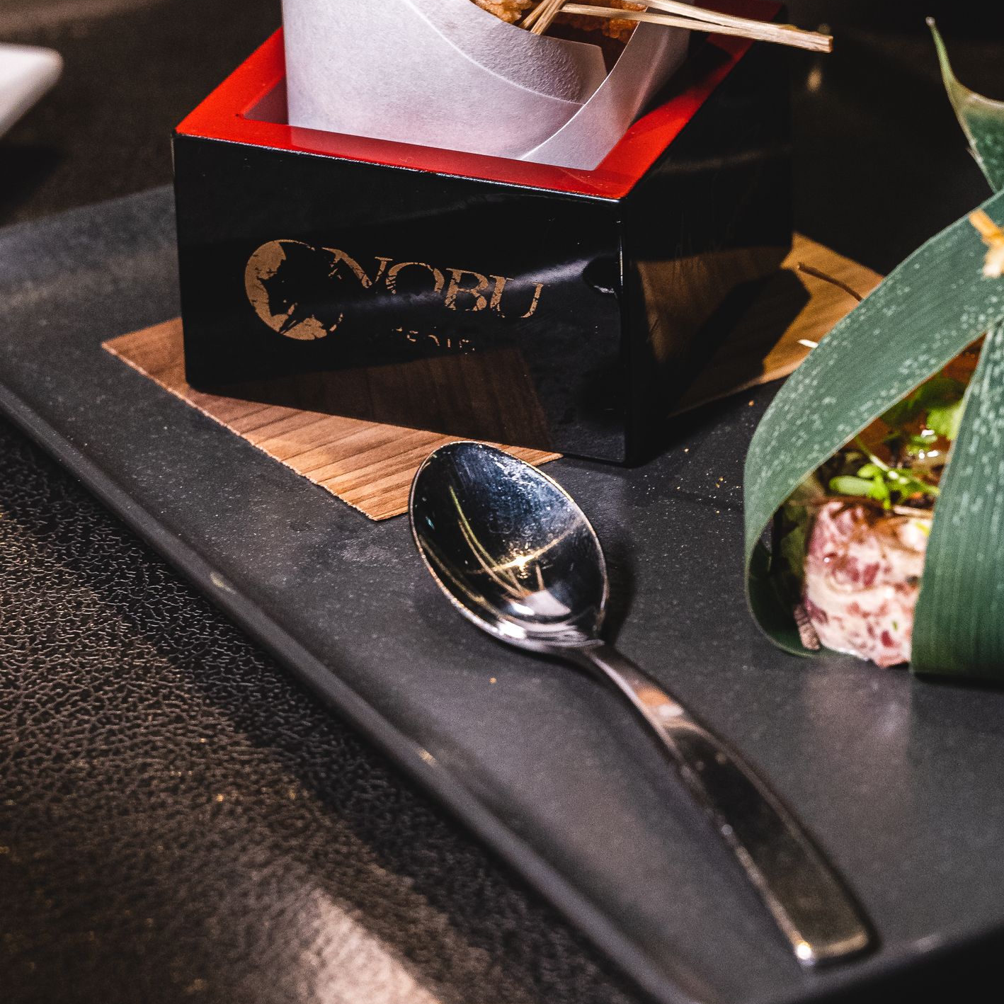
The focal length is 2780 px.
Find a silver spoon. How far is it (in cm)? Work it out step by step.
Pixel: (561, 617)
Opposite edges: (430, 457), (859, 949)
Size in pixels = sqrt((859 - 430)^2 + (949 - 457)^2) = 653 px
Physical size ≈ 8.9 cm
Distance = focal length * physical size / size in pixels = 2780 * 8.9 / 653 = 37.9 cm
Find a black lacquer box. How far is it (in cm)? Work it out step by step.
Pixel: (482, 261)
Opposite edges: (185, 282), (790, 234)
Size in pixels = sqrt((790 - 185)^2 + (282 - 234)^2) = 607 px
Physical size ≈ 9.0 cm
Distance = focal length * physical size / size in pixels = 2780 * 9.0 / 607 = 41.2 cm
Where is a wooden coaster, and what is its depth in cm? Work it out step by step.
Pixel: (402, 449)
Opposite edges: (126, 364), (875, 284)
Size in pixels = sqrt((875 - 126)^2 + (364 - 284)^2) = 753 px
Physical size ≈ 11.8 cm
Distance = focal length * physical size / size in pixels = 2780 * 11.8 / 753 = 43.6 cm
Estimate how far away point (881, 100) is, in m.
0.536
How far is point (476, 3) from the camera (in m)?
0.396
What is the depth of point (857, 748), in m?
0.359
